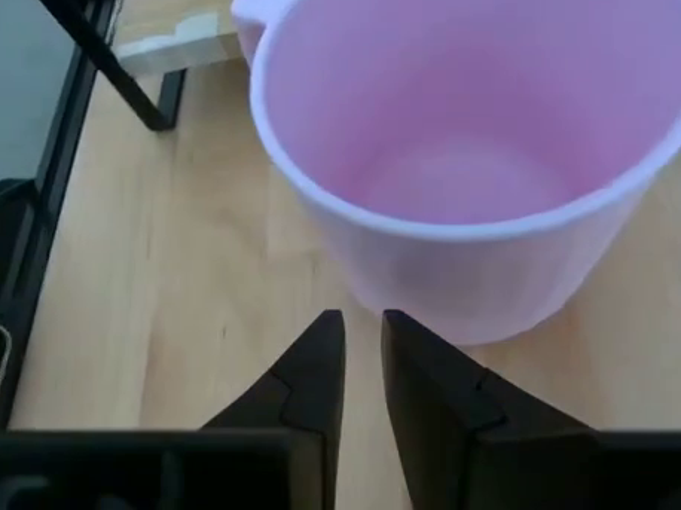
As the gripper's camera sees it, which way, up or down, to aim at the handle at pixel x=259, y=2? up
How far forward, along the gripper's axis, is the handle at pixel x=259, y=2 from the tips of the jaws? 2.3 inches
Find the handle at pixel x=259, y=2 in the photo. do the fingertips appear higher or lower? lower
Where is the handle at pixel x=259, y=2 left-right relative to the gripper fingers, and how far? left: 1.1 inches
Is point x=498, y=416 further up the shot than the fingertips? no
